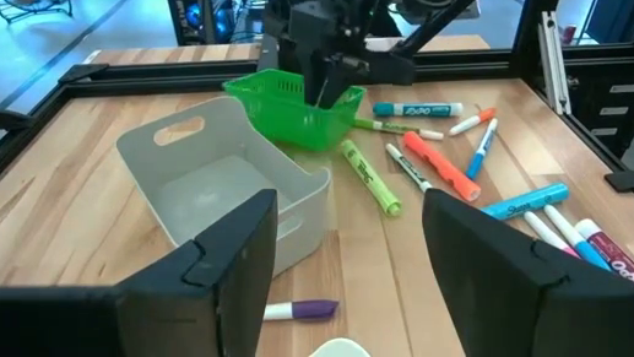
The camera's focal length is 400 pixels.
What is the depth gap between the gripper fingertips and the green marker located at (389, 201), along the approach direction only in millimetres?
258
left or right of the gripper, the blue marker located at (549, 195)?
right
Current distance from fingertips to the orange-capped marker located at (467, 189) in millimetres?
335
Is the green marker located at (389, 201) leftward or rightward of the gripper?
right
